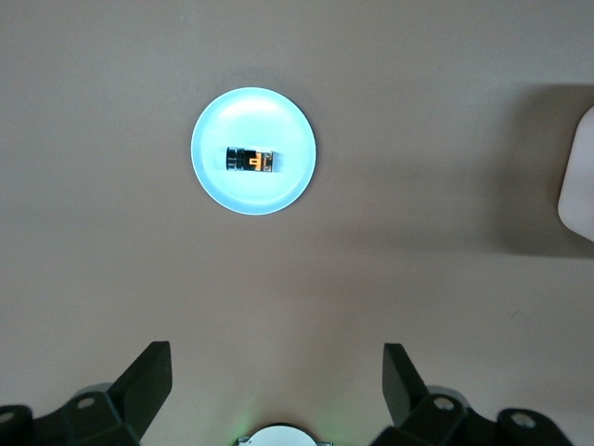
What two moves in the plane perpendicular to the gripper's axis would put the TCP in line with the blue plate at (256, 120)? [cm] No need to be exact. 5 cm left / 19 cm up
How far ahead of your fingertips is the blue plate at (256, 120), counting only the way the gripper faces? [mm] 384 mm
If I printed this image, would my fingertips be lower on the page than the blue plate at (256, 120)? yes
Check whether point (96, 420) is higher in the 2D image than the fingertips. no
